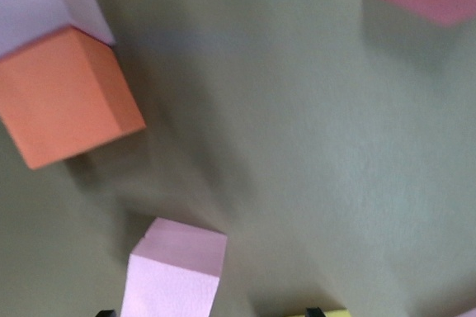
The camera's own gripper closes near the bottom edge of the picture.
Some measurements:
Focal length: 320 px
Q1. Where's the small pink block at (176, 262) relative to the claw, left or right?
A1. left

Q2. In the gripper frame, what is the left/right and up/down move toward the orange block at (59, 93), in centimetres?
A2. left 8.5; up 11.5

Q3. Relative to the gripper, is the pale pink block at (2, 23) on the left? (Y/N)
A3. Y.

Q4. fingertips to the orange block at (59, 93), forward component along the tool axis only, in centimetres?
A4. 2.7

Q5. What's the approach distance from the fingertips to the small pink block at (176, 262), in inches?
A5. 1.8

